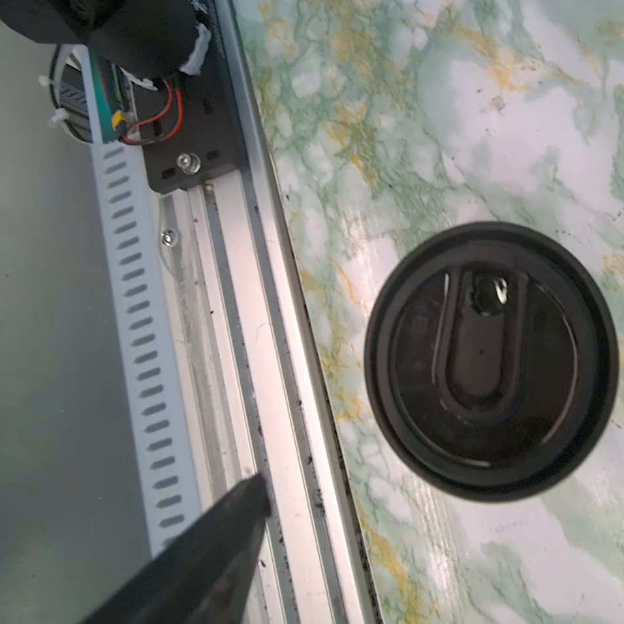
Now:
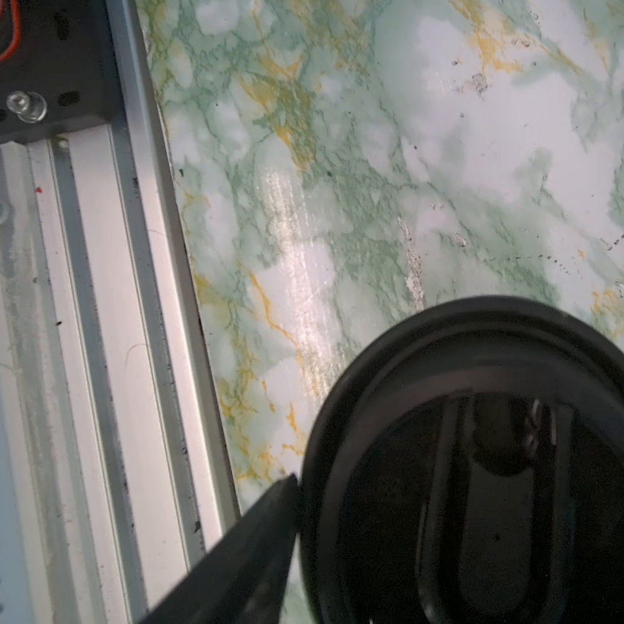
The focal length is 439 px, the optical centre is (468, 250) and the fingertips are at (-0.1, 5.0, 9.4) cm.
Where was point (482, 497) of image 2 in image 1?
[473, 329]
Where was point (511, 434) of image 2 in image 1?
[496, 299]
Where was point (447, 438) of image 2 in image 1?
[452, 294]
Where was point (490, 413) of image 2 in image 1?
[483, 288]
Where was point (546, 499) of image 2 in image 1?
[511, 328]
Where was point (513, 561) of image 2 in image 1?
[490, 364]
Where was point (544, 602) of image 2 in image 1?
[509, 386]
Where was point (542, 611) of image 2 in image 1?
[508, 391]
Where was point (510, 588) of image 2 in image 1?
[489, 379]
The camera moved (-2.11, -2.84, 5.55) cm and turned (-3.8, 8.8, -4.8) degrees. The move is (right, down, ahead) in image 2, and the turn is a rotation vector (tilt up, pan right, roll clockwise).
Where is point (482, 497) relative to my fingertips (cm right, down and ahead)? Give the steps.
Match in image 1: (473, 329)
Lens distortion: small
With the camera's turn undone = (473, 329) rotated by (3.8, -8.8, 4.8) degrees = (400, 297)
Disparity in y = 297 - 497 = -200 px
Pixels from centre = 297 - 250 = 47 px
Depth = (focal length * move down - pixels from centre * move ahead) / disparity = (439 * (-2.84) - 47 * 5.55) / (-200) = (-1246.76 - 260.85) / (-200) = -1507.61 / (-200) = 7.5 cm
Right of the camera: about 0.2 cm
Down from the camera: about 4.0 cm
From the fingertips = (right, down, depth) - fingertips = (0.2, 4.0, 7.5) - (-0.1, 5.0, 9.4) = (0.3, -1.0, -1.9) cm
Between the fingers? maybe
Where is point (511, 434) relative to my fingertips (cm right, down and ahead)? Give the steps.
Match in image 1: (496, 299)
Lens distortion: small
With the camera's turn undone = (496, 299) rotated by (3.8, -8.8, 4.8) degrees = (426, 269)
Disparity in y = 269 - 434 = -165 px
Pixels from centre = 269 - 250 = 19 px
Depth = (focal length * move down - pixels from centre * move ahead) / disparity = (439 * (-2.84) - 19 * 5.55) / (-165) = (-1246.76 - 105.45) / (-165) = -1352.21 / (-165) = 8.2 cm
Right of the camera: about 0.8 cm
Down from the camera: about 3.3 cm
From the fingertips = (right, down, depth) - fingertips = (0.8, 3.3, 8.2) - (-0.1, 5.0, 9.4) = (0.9, -1.7, -1.2) cm
Between the fingers? no
